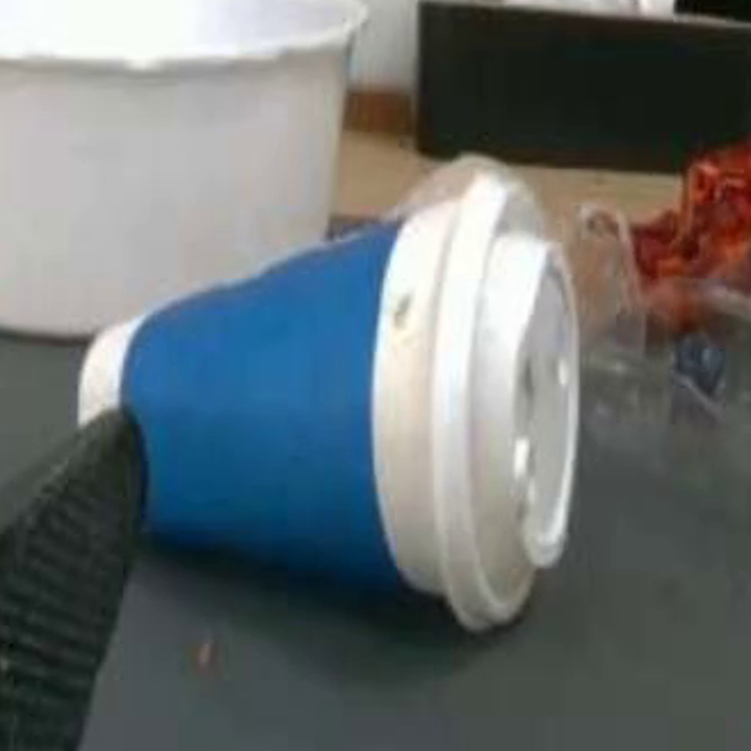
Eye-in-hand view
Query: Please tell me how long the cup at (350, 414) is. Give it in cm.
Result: 11.9 centimeters
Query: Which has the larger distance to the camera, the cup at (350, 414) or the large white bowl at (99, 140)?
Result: The large white bowl
